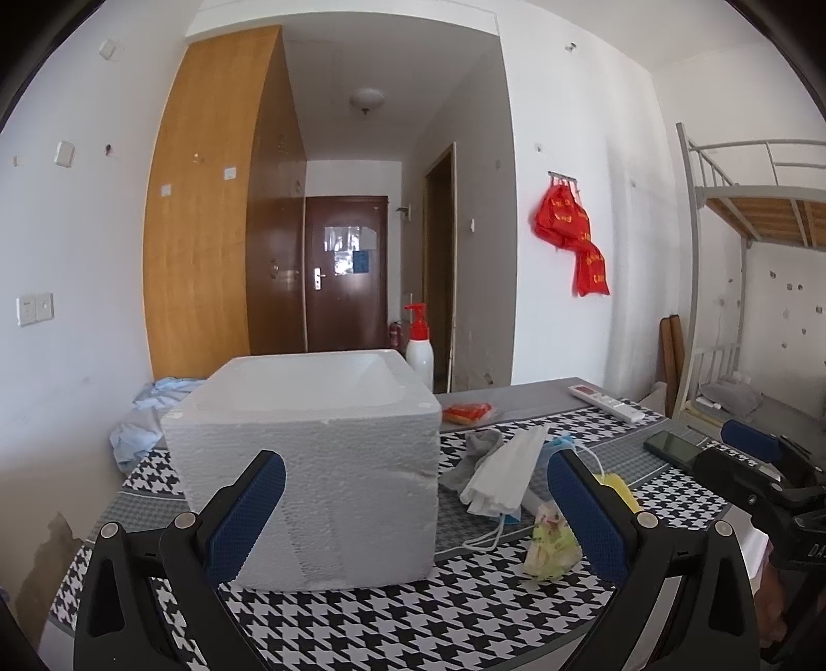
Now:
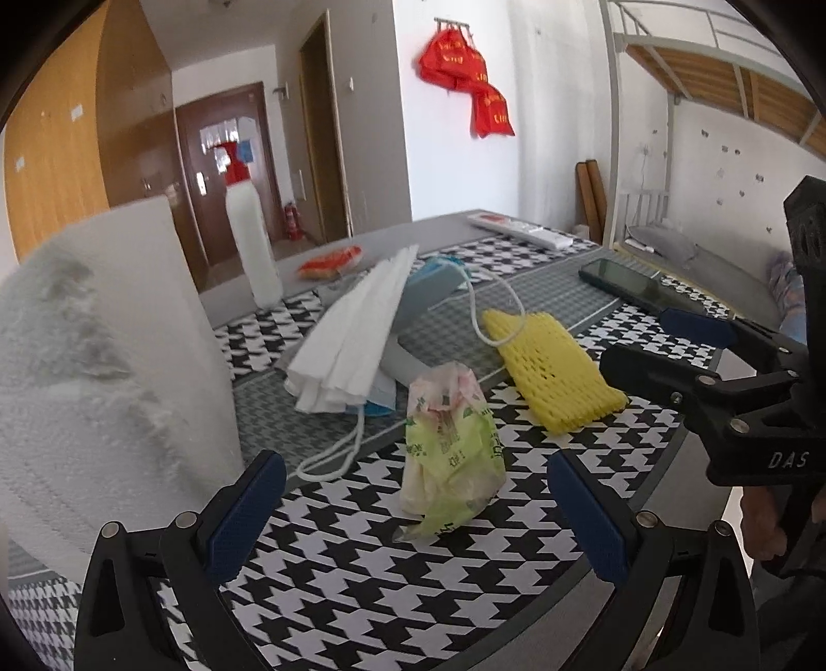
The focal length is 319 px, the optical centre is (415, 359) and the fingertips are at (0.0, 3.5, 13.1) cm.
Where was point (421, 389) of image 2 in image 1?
[544, 510]
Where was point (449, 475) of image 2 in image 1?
[555, 552]
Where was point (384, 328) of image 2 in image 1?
[529, 473]
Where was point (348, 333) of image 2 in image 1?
[507, 472]
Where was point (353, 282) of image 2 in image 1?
[500, 437]
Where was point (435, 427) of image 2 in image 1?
[548, 531]
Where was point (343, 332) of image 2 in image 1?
[503, 471]
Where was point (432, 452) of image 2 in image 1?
[546, 542]
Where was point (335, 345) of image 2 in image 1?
[499, 478]
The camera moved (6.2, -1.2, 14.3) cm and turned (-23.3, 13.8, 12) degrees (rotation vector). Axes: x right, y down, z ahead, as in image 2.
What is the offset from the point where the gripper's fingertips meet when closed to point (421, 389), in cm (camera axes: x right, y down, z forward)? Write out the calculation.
Same point in image 1: (544, 510)
Lens distortion: too large to triangulate
Estimated depth ~ 16.3 cm
Right of the camera = (x - centre x) * depth / focal length = (421 - 415) * 16.3 / 319 = 0.3 cm
Down from the camera = (y - centre y) * depth / focal length = (389 - 359) * 16.3 / 319 = 1.5 cm
From the fingertips = (right, down, depth) - fingertips = (0.3, 1.5, 16.3) - (0.0, 3.5, 13.1) = (0.3, -2.0, 3.2) cm
If I closed now, would that point be between the fingertips? no
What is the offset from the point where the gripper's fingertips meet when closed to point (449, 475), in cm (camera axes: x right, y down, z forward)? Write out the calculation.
Same point in image 1: (555, 552)
Lens distortion: too large to triangulate
Estimated depth ~ 12.7 cm
Right of the camera ~ 1.4 cm
Down from the camera ~ 4.9 cm
From the fingertips = (right, down, depth) - fingertips = (1.4, 4.9, 12.7) - (0.0, 3.5, 13.1) = (1.4, 1.4, -0.4) cm
If I closed now, would that point be between the fingertips? maybe
